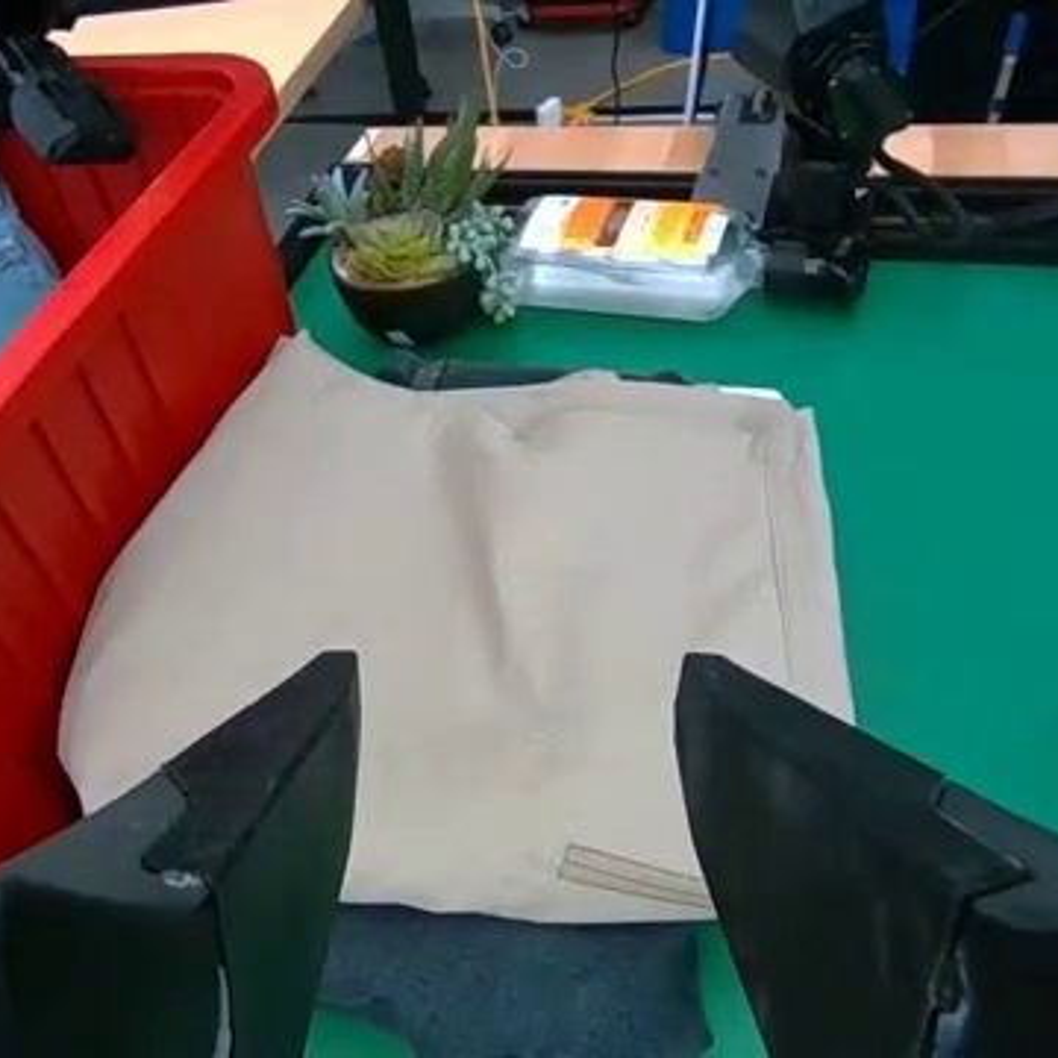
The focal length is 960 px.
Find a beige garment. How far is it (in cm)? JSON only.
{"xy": [527, 539], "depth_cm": 39.4}
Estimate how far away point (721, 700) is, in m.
0.091
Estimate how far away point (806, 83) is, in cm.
53.1
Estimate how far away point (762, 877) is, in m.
0.082
